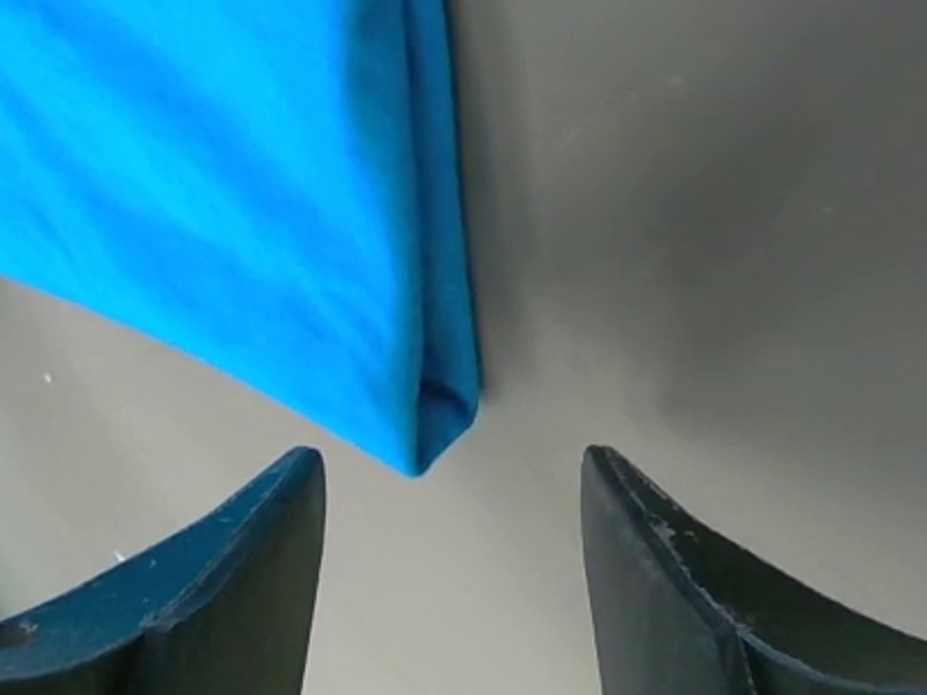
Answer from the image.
Prompt: What left-right shift would put the TCP in line with the blue cloth at x=112, y=35 in centimetres?
Response: 6.3 left

Prompt: Give the along-axis distance from the fingertip plane to the blue cloth at x=112, y=35. I need it in centimetres.
Response: 6.9

